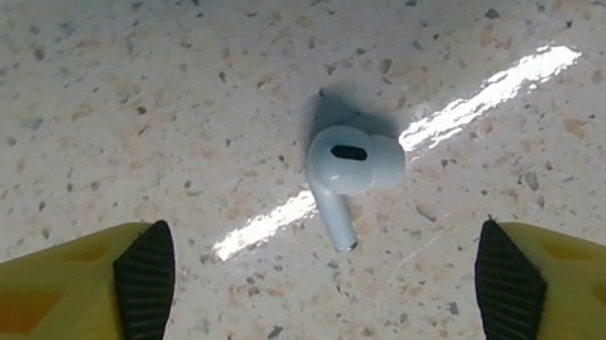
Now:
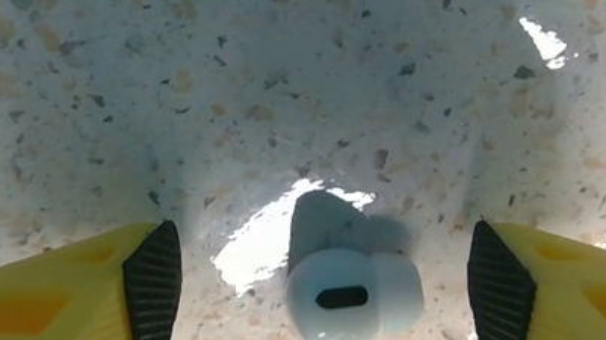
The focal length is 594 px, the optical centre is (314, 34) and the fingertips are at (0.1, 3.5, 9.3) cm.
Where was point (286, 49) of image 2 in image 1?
out of view
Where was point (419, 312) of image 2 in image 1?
[401, 180]
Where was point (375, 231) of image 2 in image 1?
[376, 119]
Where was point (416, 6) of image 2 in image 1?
out of view
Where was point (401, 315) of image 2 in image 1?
[388, 175]
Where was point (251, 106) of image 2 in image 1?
[300, 16]
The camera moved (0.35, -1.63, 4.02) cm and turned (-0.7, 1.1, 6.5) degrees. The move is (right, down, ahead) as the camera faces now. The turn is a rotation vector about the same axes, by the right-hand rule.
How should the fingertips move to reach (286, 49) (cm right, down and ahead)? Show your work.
In image 1: out of view, so can't triangulate
Estimated depth: about 8.9 cm
Right of the camera = (x - centre x) * depth / focal length = (286 - 314) * 8.9 / 594 = -0.4 cm
Down from the camera = (y - centre y) * depth / focal length = (49 - 34) * 8.9 / 594 = 0.2 cm
Offset = (right, down, depth) - fingertips = (-0.4, 0.2, 8.9) - (0.1, 3.5, 9.3) = (-0.5, -3.3, -0.4) cm
Is that point where the fingertips would close? no
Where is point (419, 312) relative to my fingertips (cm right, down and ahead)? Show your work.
In image 1: (401, 180)
Lens distortion: small
Corrected for the turn = (401, 180) rotated by (0.7, -1.1, -6.5) degrees = (405, 162)
Parallax in y = 162 - 312 = -150 px
Pixels from centre = 162 - 34 = 128 px
Depth = (focal length * move down - pixels from centre * move ahead) / parallax = (594 * (-1.63) - 128 * 4.02) / (-150) = (-968.22 - 514.56) / (-150) = -1482.78 / (-150) = 9.9 cm
Right of the camera = (x - centre x) * depth / focal length = (419 - 314) * 9.9 / 594 = 1.8 cm
Down from the camera = (y - centre y) * depth / focal length = (312 - 34) * 9.9 / 594 = 4.6 cm
Offset = (right, down, depth) - fingertips = (1.8, 4.6, 9.9) - (0.1, 3.5, 9.3) = (1.7, 1.1, 0.6) cm
Is that point where the fingertips would close? maybe
